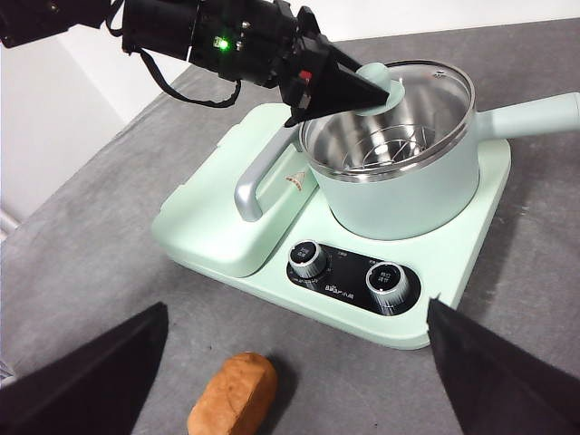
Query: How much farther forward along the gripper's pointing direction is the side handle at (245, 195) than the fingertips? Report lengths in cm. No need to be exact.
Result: Close to 29cm.
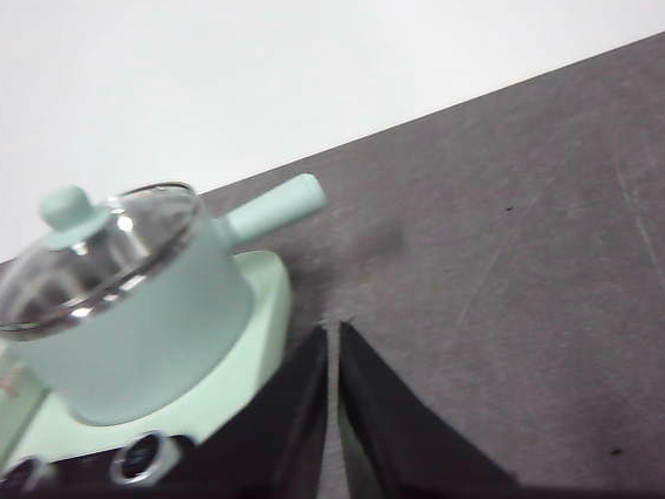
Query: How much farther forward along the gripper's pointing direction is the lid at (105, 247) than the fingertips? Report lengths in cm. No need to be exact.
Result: Close to 20cm.
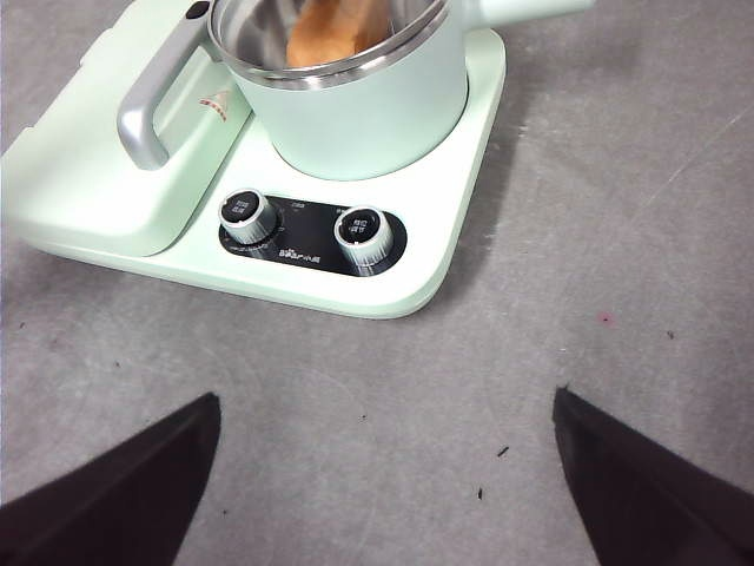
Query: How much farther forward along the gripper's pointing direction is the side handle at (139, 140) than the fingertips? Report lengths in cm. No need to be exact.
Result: Close to 25cm.
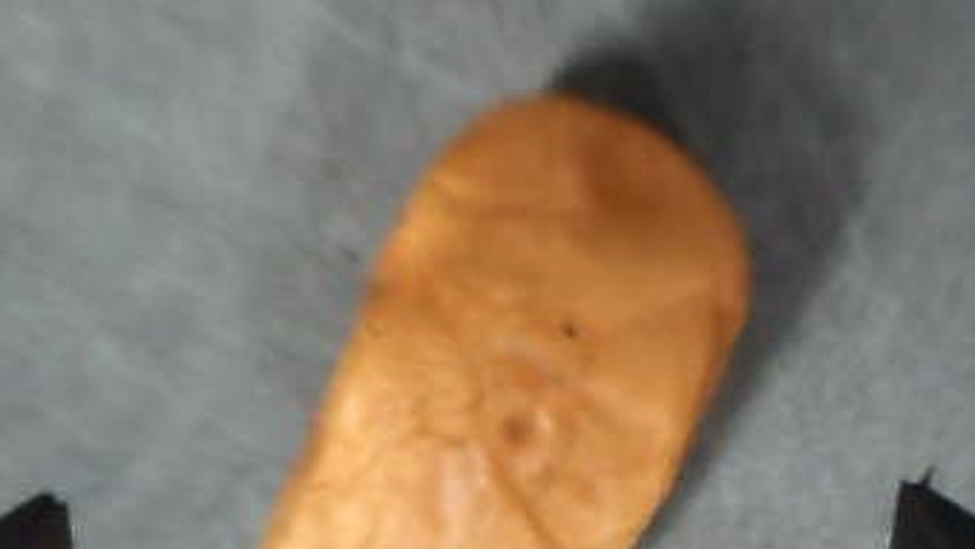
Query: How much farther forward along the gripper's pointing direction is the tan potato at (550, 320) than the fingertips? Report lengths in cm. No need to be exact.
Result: Close to 5cm.
